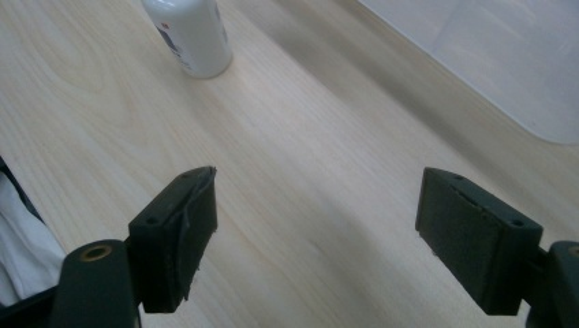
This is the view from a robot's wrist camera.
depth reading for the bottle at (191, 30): 5 inches
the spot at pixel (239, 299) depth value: 5 inches
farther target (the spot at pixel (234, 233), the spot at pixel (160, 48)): the spot at pixel (160, 48)
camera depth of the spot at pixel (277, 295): 5 inches
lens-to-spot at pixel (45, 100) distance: 7 inches
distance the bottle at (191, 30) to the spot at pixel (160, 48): 2 inches
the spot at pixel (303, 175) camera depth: 6 inches
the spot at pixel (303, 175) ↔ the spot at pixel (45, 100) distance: 6 inches
